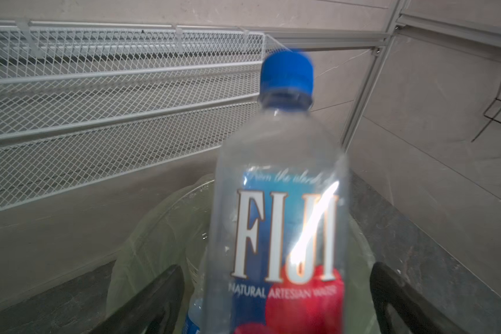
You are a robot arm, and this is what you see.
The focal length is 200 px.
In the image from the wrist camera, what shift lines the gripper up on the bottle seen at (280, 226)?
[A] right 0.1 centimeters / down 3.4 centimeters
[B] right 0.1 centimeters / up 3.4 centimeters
B

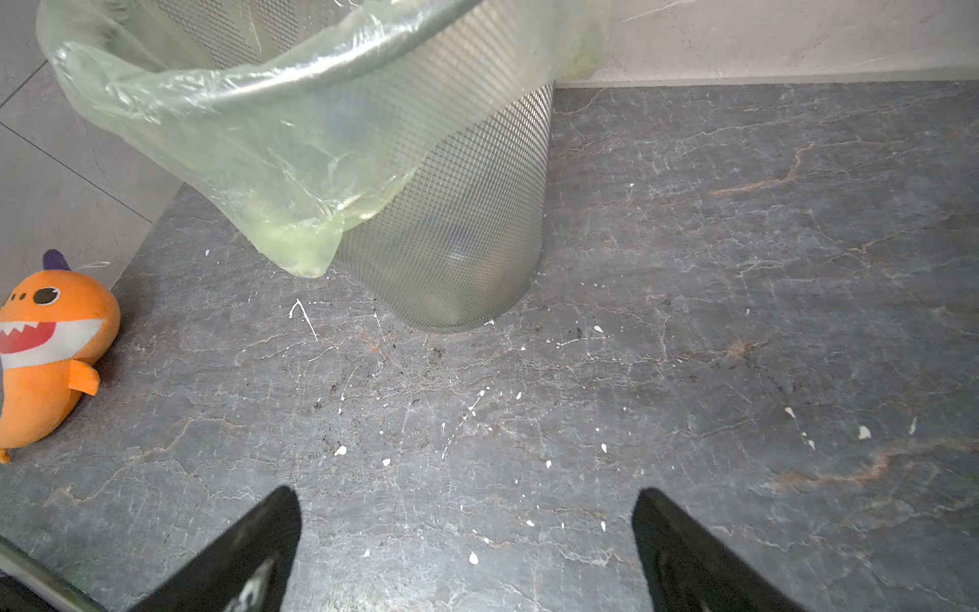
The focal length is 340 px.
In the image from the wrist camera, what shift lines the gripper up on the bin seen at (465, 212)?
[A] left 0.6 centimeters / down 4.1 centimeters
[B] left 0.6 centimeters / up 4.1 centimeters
B

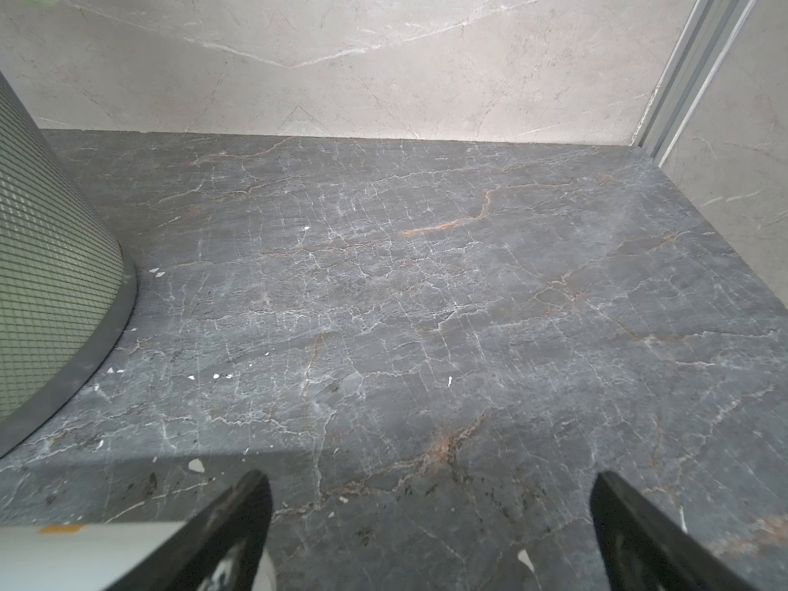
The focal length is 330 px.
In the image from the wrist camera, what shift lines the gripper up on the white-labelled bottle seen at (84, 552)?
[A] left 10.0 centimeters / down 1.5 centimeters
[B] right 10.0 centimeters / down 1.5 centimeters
A

